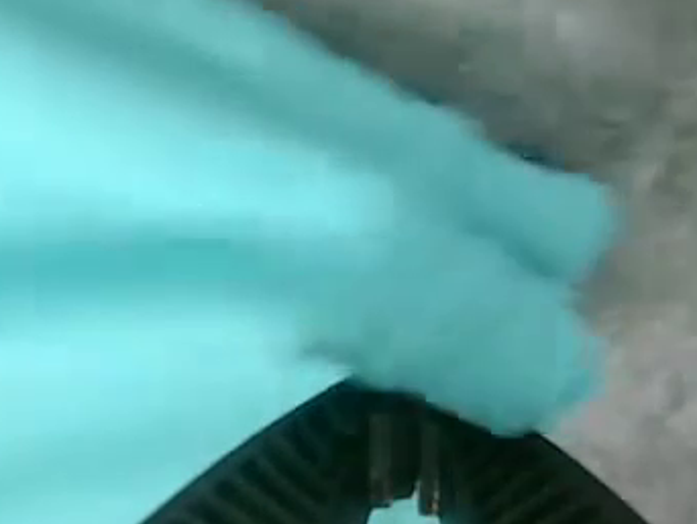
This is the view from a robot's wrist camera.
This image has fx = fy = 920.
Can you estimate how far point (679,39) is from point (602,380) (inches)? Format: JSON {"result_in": 2}
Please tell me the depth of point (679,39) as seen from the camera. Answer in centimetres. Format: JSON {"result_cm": 11}
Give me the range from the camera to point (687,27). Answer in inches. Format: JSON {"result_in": 4}
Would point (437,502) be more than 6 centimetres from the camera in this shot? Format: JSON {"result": true}
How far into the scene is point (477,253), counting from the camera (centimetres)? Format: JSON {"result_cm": 11}
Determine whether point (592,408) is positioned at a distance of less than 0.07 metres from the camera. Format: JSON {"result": false}
